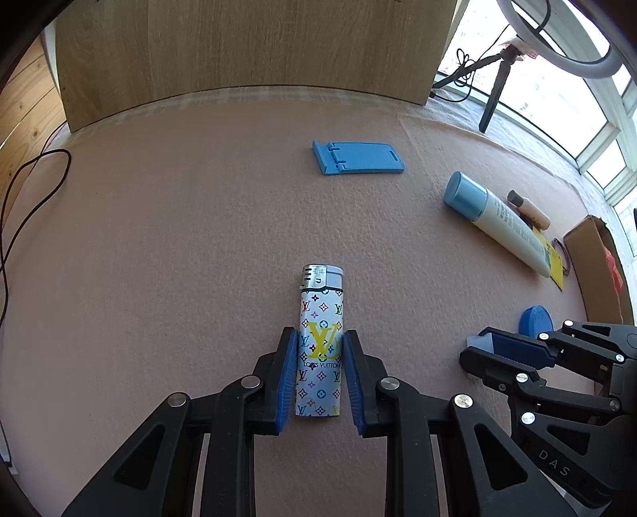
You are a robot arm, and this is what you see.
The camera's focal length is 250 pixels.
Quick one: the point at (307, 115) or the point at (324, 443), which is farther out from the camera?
The point at (307, 115).
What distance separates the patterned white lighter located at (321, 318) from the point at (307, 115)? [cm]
About 20.3 cm.
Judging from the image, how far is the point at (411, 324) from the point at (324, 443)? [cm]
About 8.6 cm.
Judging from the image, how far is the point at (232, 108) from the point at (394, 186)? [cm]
About 18.6 cm.
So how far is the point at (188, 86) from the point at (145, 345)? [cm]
About 29.8 cm.
